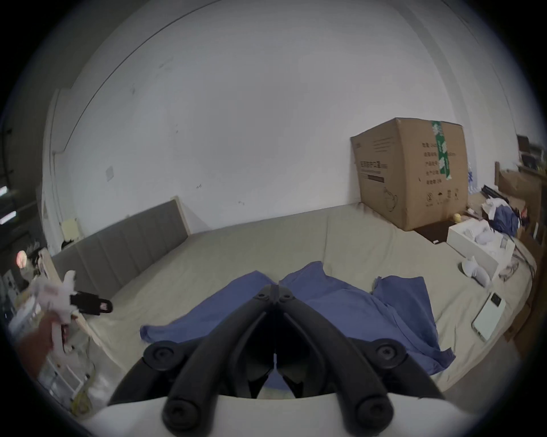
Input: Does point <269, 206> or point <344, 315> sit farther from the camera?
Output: point <269, 206>
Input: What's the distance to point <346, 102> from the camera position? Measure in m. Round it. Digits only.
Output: 0.92
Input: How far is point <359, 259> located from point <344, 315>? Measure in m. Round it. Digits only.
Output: 0.26
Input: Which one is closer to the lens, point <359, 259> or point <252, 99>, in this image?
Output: point <359, 259>
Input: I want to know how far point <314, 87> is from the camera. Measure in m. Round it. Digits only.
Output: 0.92
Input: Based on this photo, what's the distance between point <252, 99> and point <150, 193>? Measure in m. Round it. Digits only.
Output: 1.31
